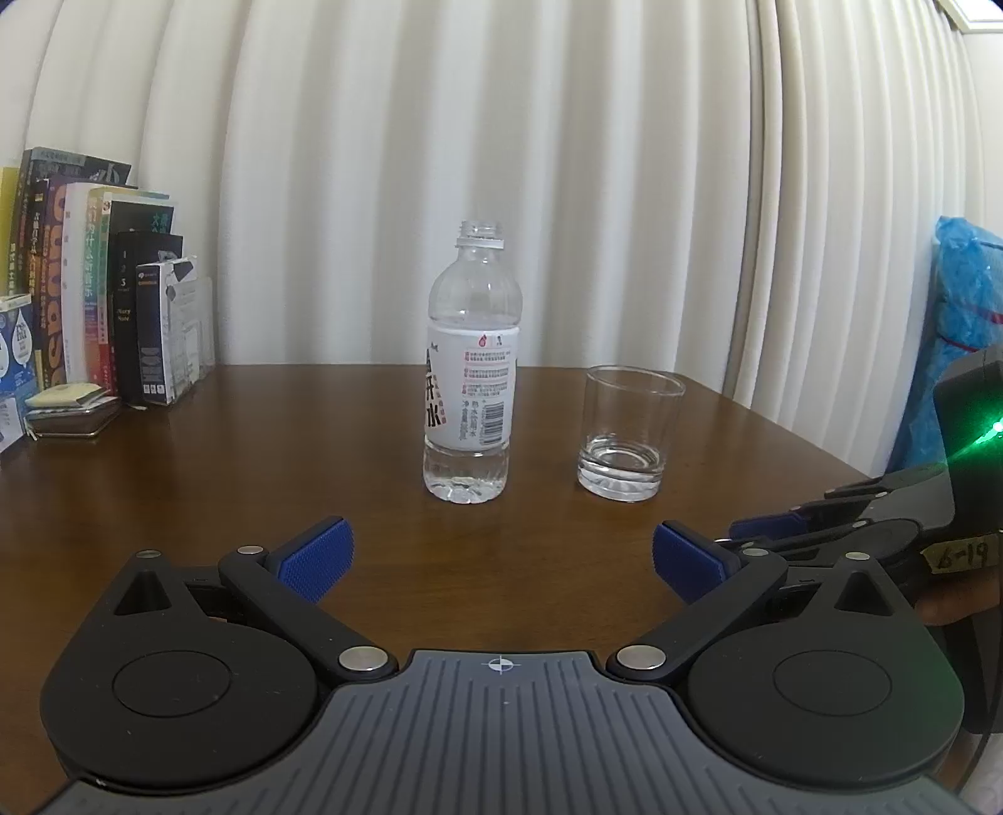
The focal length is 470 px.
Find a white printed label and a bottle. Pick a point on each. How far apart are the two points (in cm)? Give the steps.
White printed label: pixel (468, 366), depth ≈ 27.6 cm
Bottle: pixel (475, 301), depth ≈ 27.2 cm
Offset across the image ≈ 3.9 cm
Depth offset = 27.6 − 27.2 = 0.4 cm
Total distance = √(offset across the image² + depth offset²) = √(3.9² + 0.4²) = 3.9 cm
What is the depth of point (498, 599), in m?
0.227
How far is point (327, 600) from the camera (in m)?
0.210
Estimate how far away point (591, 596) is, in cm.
23.5
